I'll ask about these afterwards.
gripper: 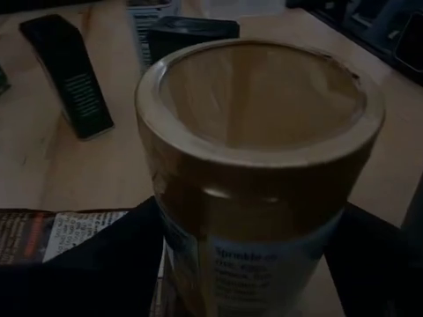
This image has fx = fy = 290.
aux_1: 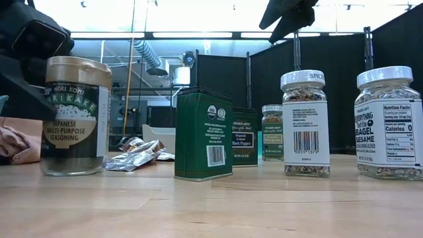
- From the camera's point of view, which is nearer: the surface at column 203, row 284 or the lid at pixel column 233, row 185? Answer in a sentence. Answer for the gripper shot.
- When the surface at column 203, row 284 and the lid at pixel column 233, row 185 are compared by distance to the camera, the closer is the lid at pixel column 233, row 185.
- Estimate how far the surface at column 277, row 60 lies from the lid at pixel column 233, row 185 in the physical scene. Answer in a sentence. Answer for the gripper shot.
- The Euclidean distance from the lid at pixel column 233, row 185 to the surface at column 277, row 60 measures 5.1 cm.
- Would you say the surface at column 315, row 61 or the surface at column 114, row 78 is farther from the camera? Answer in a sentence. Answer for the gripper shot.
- Of the two, the surface at column 315, row 61 and the surface at column 114, row 78, the farther is the surface at column 114, row 78.
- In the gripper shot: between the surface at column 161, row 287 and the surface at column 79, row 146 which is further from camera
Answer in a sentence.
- From the camera's viewpoint, the farther of the surface at column 161, row 287 and the surface at column 79, row 146 is the surface at column 79, row 146.
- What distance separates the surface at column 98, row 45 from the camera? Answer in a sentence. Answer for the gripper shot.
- The surface at column 98, row 45 appears at a camera distance of 39.3 cm.
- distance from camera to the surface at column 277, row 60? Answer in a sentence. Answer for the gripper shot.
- Seen from the camera, the surface at column 277, row 60 lies at a depth of 8.8 cm.
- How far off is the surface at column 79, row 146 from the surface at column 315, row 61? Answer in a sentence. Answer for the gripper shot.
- The estimated distance from the surface at column 79, row 146 to the surface at column 315, row 61 is 21.0 cm.
